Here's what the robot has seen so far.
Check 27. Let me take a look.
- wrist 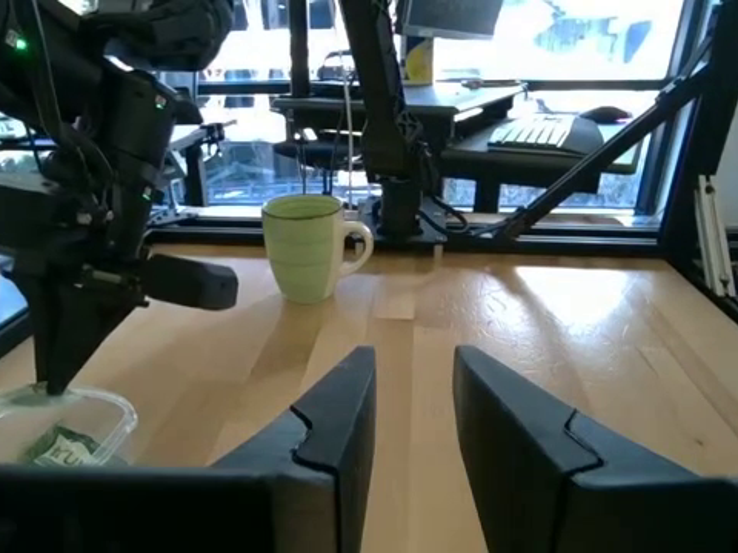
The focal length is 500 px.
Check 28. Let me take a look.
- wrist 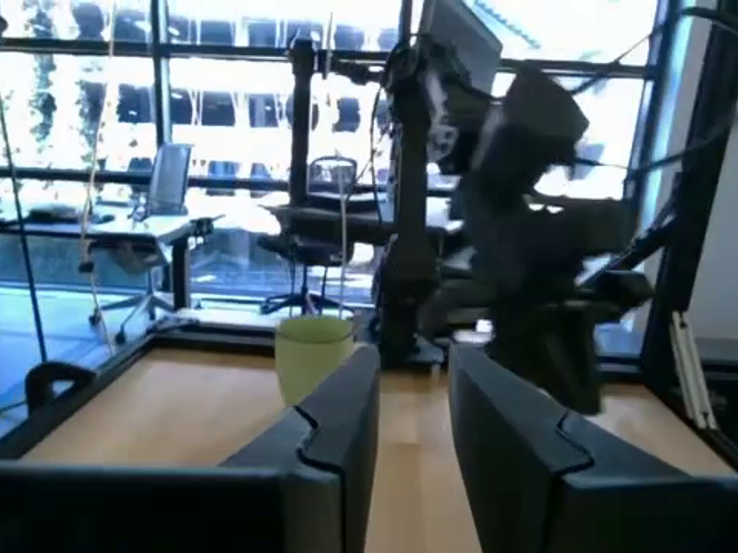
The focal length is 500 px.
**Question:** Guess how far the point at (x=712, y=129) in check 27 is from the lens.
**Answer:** Seen from the camera, the point at (x=712, y=129) in check 27 lies at a depth of 23.6 in.

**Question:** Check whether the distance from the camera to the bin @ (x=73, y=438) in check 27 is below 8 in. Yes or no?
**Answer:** no

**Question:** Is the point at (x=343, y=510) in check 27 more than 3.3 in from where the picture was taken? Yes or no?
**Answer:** no

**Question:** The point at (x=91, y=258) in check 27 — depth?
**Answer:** The image puts the point at (x=91, y=258) in check 27 at a depth of 11.2 in.

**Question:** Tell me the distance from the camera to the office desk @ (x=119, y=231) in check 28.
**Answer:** From the lens, the office desk @ (x=119, y=231) in check 28 is about 73.3 in away.

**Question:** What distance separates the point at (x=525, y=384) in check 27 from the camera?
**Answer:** The point at (x=525, y=384) in check 27 appears at a camera distance of 3.3 in.

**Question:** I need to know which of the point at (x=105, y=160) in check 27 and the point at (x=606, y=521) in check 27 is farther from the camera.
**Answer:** Checking the point at (x=105, y=160) in check 27 against the point at (x=606, y=521) in check 27, the farther from the camera turns out to be the point at (x=105, y=160) in check 27.

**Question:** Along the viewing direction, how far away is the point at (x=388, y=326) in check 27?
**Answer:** The camera is separated from the point at (x=388, y=326) in check 27 by 20.2 in.

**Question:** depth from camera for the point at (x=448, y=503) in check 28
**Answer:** The point at (x=448, y=503) in check 28 appears at a camera distance of 17.8 in.

